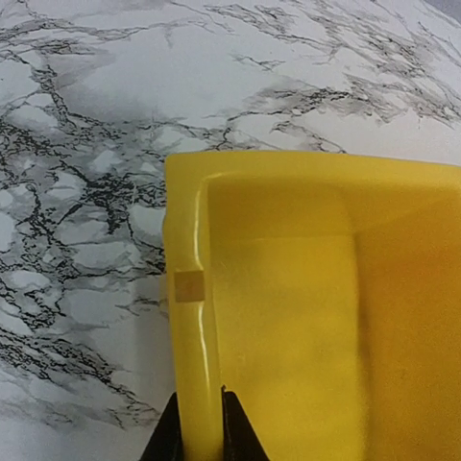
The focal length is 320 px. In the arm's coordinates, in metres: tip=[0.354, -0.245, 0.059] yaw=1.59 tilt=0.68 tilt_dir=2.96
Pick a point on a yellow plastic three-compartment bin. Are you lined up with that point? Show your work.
Yellow plastic three-compartment bin: at (334, 279)
Where the gripper would land, going straight down: (204, 405)
Offset right in the picture ~ 0.078 m
Offset up in the picture ~ 0.045 m
Picture right, in the arm's axes = (cos(yaw), sin(yaw)) = (cos(1.59), sin(1.59)) = (-0.019, 1.000)
Picture up, in the arm's axes = (-sin(yaw), cos(yaw)) = (-1.000, -0.019)
Move = offset right * picture right + offset up * picture up = 0.078 * (-0.019, 1.000) + 0.045 * (-1.000, -0.019) = (-0.046, 0.077) m
New position = tip + move = (0.354, -0.245) + (-0.046, 0.077) = (0.308, -0.168) m
Distance to move = sqrt((-0.046)**2 + 0.077**2) = 0.090 m
Lined up (within 0.02 m)? 0.090 >= 0.02, so no
